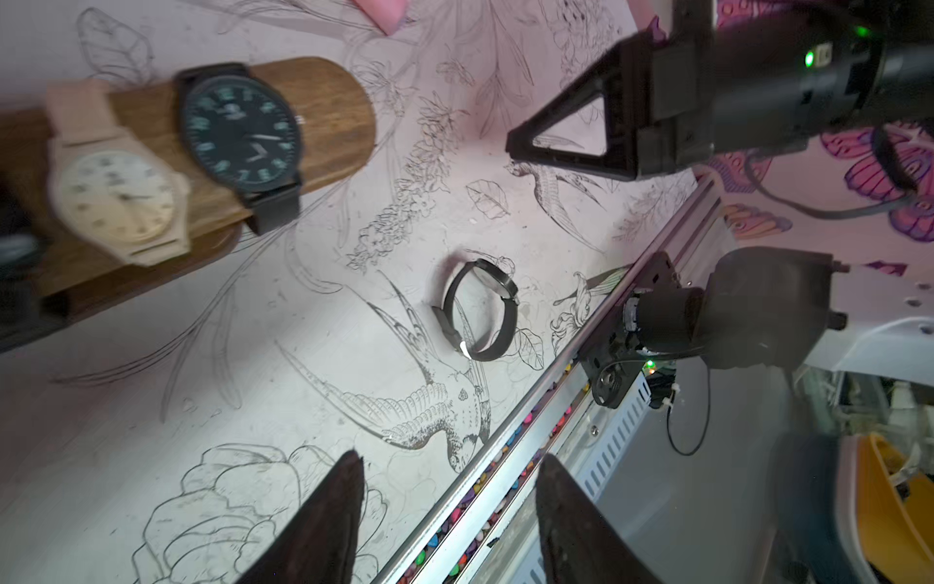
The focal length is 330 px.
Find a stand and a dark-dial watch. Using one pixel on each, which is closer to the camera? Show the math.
Stand: pixel (324, 117), depth: about 14.5 cm
Dark-dial watch: pixel (240, 136), depth: about 12.3 cm
Depths: 12.3 < 14.5
Answer: dark-dial watch
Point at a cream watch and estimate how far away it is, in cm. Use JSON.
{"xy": [119, 202], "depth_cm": 10.5}
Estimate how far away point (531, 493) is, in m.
0.279
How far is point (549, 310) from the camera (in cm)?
31.9
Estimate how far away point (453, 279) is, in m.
0.268
